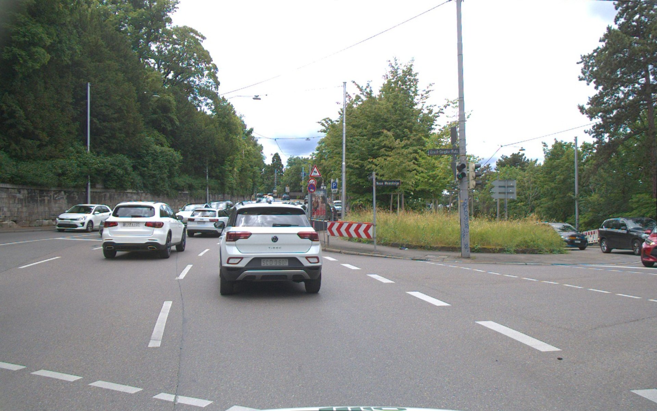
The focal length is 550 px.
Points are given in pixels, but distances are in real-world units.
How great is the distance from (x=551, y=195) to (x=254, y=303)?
2320 inches

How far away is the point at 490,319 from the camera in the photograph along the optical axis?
7488 millimetres

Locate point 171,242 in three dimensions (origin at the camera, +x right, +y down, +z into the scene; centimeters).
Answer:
(-498, 118, 1691)

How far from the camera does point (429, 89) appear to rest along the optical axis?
40.9 m

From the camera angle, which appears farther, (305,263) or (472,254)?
(472,254)

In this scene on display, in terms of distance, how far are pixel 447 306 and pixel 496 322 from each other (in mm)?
1214

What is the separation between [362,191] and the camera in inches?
1615

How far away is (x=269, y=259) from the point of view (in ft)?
28.3

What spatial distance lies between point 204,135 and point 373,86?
2554 centimetres

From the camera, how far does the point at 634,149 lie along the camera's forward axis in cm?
4679

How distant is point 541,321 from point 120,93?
38.7m

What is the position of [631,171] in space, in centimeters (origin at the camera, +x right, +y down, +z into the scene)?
(2217, -217, 4109)

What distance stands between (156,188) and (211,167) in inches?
643

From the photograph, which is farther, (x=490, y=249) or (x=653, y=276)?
(x=490, y=249)

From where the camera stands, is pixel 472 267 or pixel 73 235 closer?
pixel 472 267

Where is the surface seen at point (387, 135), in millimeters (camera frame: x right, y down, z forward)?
(3667, -4281, 37469)

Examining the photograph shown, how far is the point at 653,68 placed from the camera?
3513 centimetres

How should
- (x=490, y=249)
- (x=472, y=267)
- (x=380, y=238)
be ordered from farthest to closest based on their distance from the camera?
(x=380, y=238) → (x=490, y=249) → (x=472, y=267)

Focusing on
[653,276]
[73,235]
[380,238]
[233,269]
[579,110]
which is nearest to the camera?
[233,269]

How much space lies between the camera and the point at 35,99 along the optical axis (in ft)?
98.4

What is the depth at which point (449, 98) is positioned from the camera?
80.7 feet

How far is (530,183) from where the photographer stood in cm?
7442

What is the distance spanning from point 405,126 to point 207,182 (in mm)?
28956
